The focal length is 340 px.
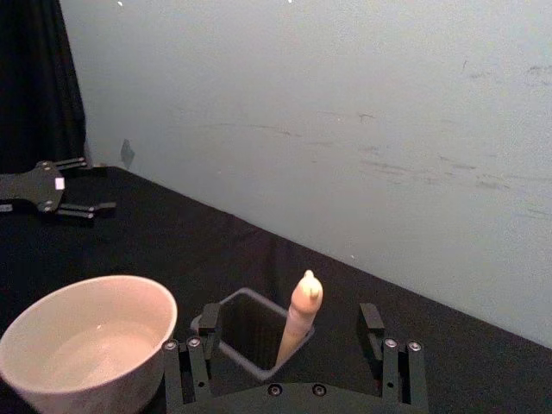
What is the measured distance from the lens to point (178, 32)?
0.605 metres

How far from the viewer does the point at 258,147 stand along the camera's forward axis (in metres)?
0.566

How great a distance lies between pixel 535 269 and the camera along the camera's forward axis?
36.5cm

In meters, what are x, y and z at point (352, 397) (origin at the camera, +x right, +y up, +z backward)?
(0.023, -0.055, -0.097)

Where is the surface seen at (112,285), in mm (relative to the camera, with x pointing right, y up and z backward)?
(-160, -78, -333)

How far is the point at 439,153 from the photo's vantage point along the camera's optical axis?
0.394 meters

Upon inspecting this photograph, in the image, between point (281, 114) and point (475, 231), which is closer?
point (475, 231)

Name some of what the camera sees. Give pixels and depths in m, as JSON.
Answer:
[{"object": "stirring spoon", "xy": [299, 318], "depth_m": 0.193}]

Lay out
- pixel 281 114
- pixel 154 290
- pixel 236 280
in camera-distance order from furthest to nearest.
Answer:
pixel 281 114
pixel 236 280
pixel 154 290

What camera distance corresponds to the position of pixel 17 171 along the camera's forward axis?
890 mm

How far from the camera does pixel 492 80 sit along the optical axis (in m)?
0.341

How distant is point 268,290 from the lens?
0.441 metres

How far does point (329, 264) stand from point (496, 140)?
10.38 inches

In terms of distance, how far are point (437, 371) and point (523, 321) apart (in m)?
0.136

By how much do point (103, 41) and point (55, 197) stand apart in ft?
1.825

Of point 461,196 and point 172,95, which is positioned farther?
point 172,95

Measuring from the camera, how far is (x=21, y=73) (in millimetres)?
842

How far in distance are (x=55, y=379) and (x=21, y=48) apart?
2.881 ft
